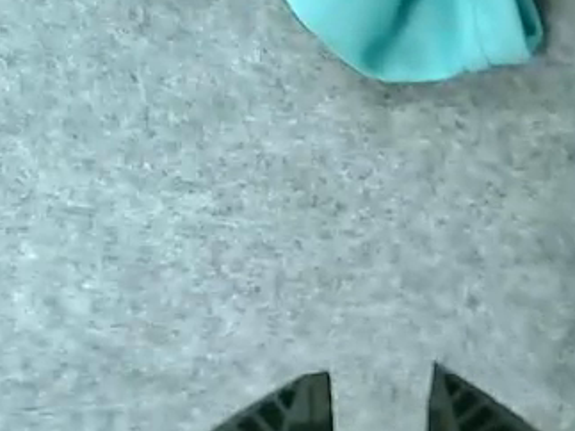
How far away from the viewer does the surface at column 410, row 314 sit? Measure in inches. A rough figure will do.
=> That's 9 inches.
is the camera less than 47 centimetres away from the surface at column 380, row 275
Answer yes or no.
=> Yes.
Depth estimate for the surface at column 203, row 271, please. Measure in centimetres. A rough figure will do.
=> Roughly 24 centimetres from the viewpoint.
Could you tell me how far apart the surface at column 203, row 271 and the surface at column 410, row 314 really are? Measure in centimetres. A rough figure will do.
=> ~6 centimetres
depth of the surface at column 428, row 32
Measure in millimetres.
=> Somewhere near 208 millimetres.
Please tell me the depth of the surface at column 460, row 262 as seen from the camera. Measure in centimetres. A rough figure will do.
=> Approximately 21 centimetres.
